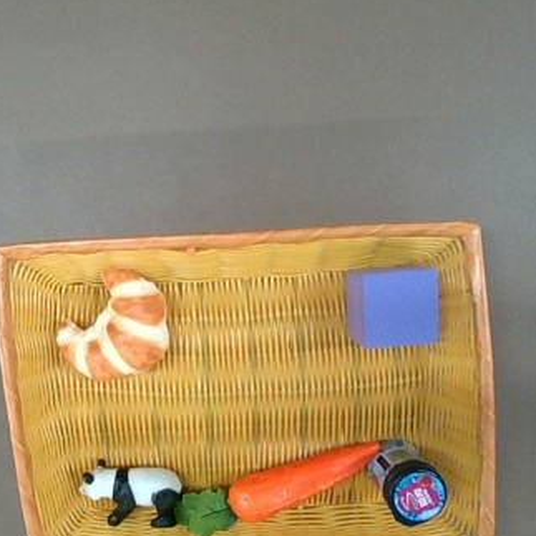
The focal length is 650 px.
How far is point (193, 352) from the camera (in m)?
0.58
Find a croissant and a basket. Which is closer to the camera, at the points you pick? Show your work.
Croissant: at (126, 339), depth ≈ 53.3 cm
Basket: at (263, 384), depth ≈ 58.6 cm
Comparison: 53.3 < 58.6
Answer: croissant
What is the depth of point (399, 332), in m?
0.52
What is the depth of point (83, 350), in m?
0.55
